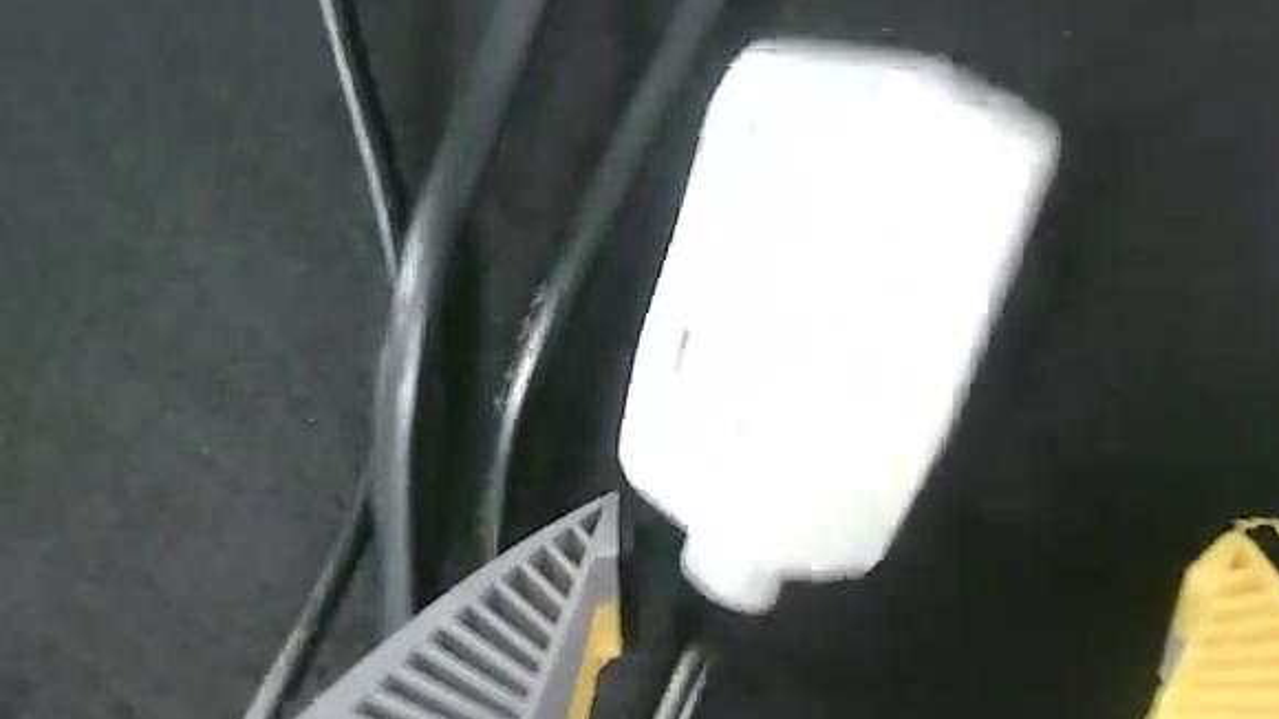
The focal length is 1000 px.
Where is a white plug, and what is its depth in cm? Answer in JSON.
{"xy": [865, 190], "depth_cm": 10.8}
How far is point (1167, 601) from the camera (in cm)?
11.7
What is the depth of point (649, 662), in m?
0.124
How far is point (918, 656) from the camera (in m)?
0.121
